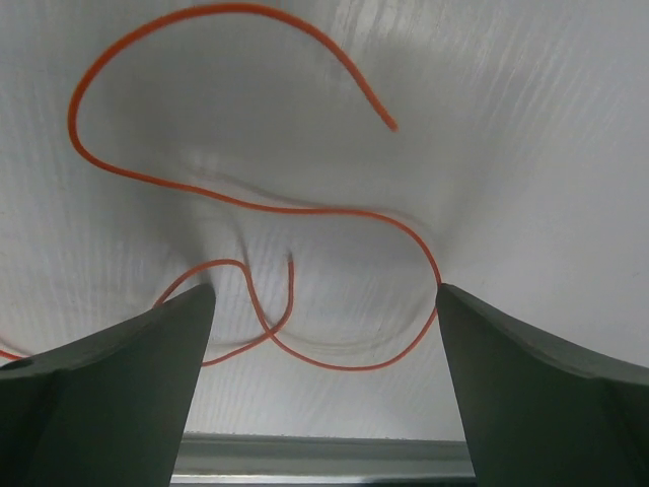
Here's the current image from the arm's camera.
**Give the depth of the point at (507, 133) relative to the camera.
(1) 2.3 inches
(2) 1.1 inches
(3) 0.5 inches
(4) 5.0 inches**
4

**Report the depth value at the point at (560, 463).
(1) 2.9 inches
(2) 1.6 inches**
1

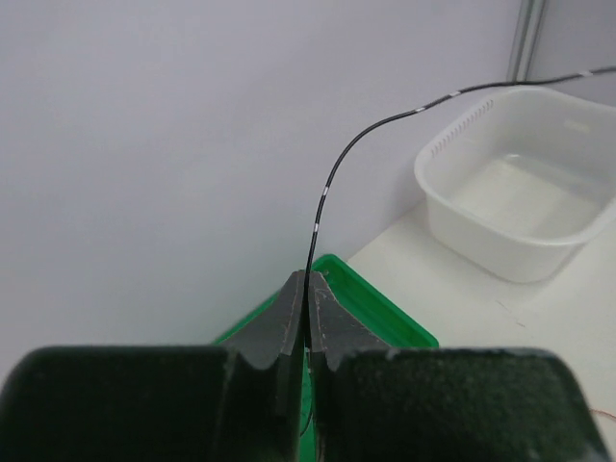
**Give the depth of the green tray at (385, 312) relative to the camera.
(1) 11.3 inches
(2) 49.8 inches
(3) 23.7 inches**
3

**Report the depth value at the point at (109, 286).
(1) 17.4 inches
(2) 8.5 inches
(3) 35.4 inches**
1

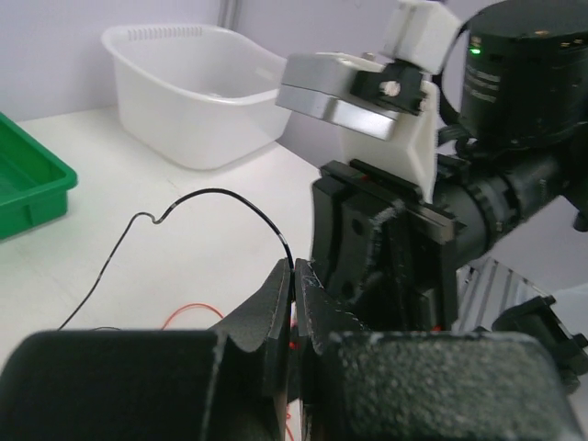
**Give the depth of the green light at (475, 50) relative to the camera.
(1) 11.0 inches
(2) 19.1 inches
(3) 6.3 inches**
3

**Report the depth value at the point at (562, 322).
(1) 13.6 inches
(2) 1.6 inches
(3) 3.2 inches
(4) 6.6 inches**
1

